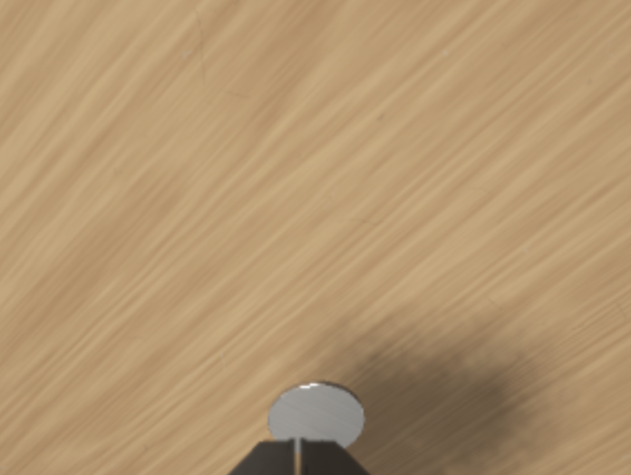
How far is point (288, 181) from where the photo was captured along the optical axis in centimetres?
12.8

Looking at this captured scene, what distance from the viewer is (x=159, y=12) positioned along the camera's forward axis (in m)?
0.111

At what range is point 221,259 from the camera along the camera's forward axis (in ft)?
0.446

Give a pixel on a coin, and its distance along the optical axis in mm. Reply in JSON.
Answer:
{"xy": [317, 413], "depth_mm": 156}

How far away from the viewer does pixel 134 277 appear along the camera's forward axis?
0.451 feet

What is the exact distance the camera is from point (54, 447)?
16.2cm

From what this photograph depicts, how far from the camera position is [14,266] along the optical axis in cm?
13.5
